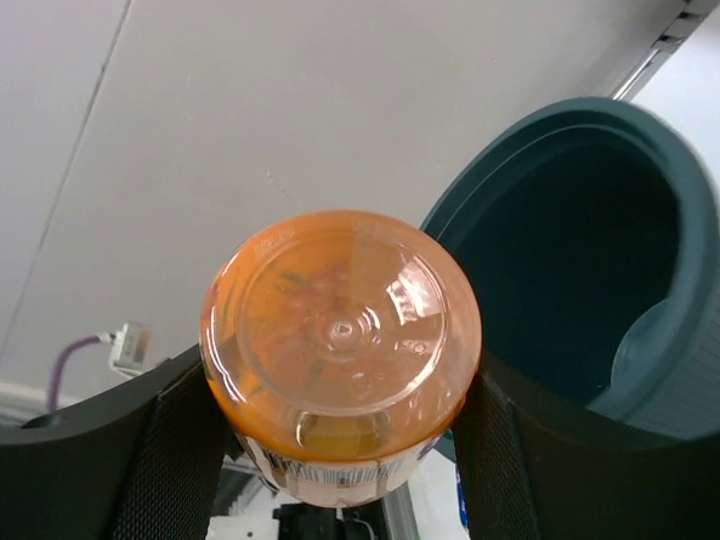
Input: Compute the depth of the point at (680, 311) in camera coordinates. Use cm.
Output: 19.2
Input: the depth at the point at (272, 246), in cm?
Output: 11.4
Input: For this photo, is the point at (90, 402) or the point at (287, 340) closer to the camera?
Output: point at (90, 402)
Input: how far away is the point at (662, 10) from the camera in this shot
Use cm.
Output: 61.5
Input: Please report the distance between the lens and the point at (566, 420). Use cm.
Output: 7.5
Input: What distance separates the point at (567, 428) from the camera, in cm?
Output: 6.9
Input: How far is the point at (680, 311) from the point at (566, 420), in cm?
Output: 15.3
